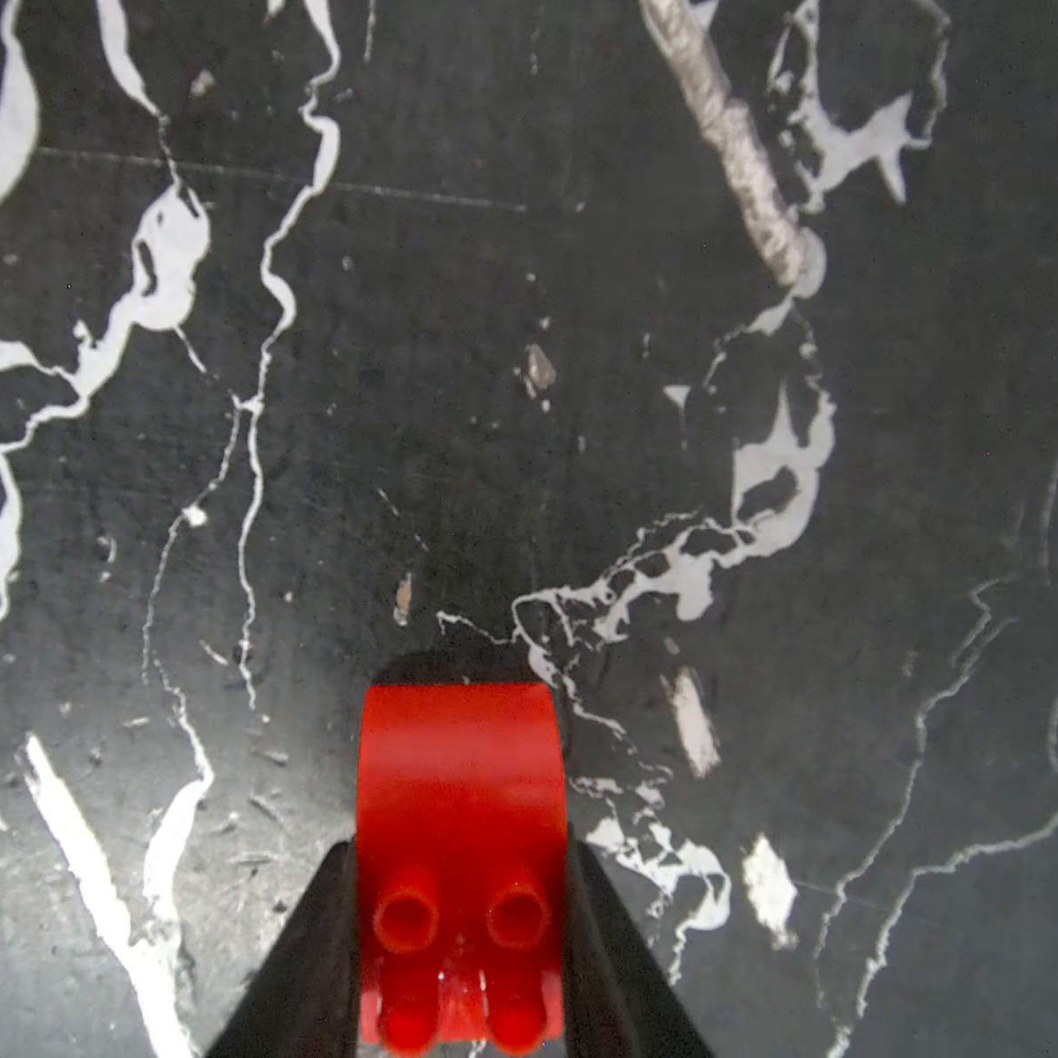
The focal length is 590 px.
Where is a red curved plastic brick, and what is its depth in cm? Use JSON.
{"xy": [463, 773], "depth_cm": 8.8}
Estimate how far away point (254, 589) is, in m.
0.10
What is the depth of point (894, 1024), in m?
0.12
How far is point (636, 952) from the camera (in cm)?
6.9
